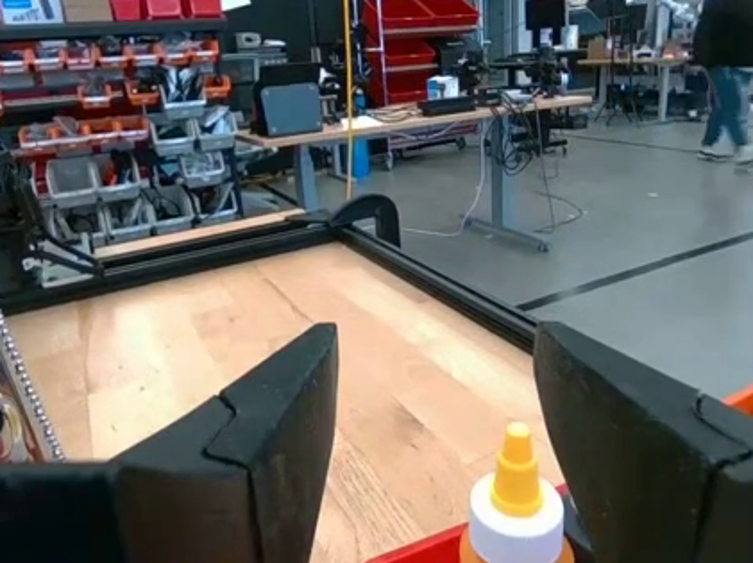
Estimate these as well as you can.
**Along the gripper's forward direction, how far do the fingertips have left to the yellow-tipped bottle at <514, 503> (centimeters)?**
3.0

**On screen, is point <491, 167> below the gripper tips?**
no

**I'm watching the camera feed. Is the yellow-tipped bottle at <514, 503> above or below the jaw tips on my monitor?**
below

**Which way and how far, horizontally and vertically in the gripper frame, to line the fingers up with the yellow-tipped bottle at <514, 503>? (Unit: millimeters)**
right: 28, down: 69

